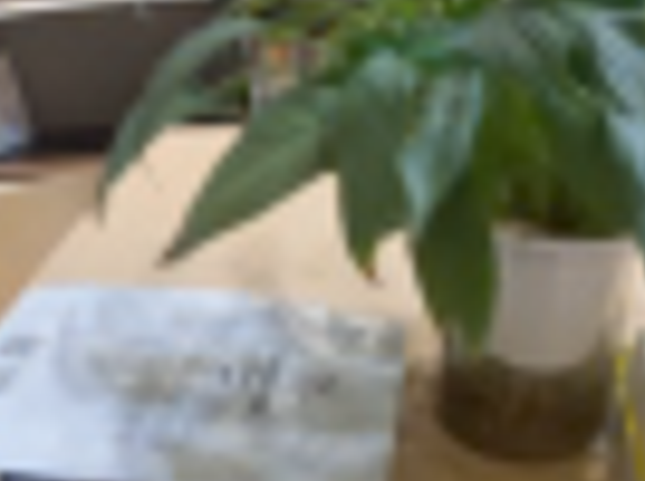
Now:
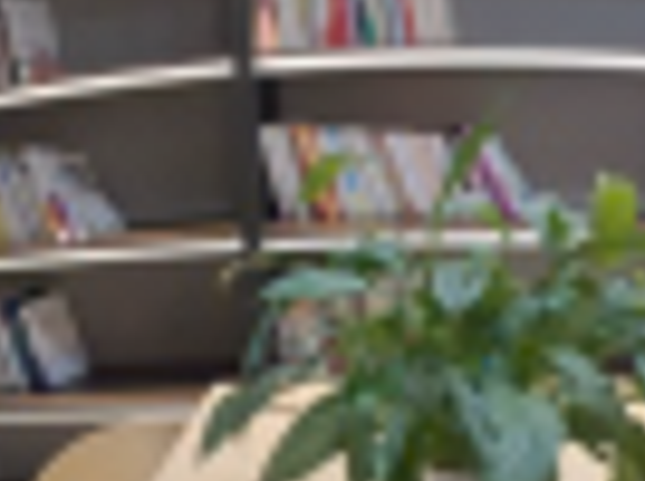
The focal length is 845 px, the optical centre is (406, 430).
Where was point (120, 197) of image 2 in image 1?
out of view
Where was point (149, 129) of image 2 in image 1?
out of view
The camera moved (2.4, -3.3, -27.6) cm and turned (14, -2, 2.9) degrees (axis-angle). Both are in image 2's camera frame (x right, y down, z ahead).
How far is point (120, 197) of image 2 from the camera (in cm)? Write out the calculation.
In image 1: out of view, so can't triangulate
Depth by eye: about 210.4 cm
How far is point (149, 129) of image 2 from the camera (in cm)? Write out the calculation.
In image 1: out of view, so can't triangulate
Depth by eye: about 202.9 cm
